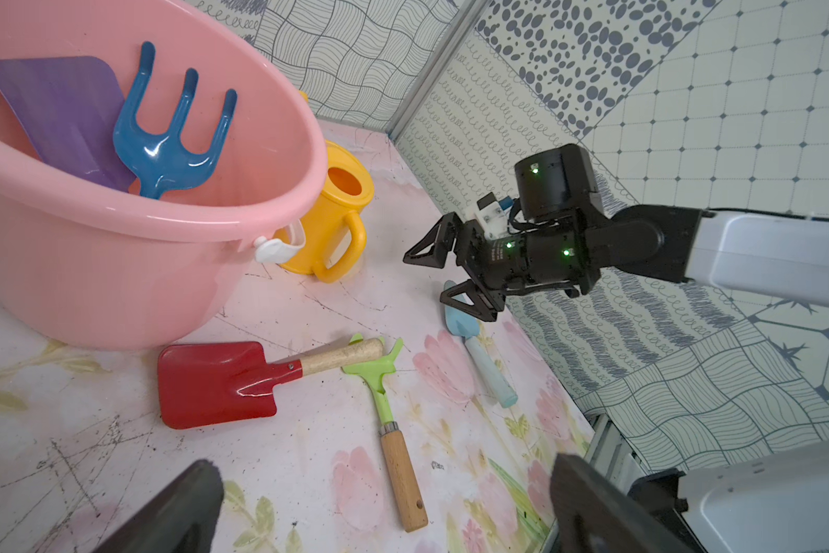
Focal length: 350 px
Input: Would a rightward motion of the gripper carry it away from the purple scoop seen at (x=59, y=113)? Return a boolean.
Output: true
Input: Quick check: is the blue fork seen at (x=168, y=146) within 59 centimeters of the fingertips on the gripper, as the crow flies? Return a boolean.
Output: true
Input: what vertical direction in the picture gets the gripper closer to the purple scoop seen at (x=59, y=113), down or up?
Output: up
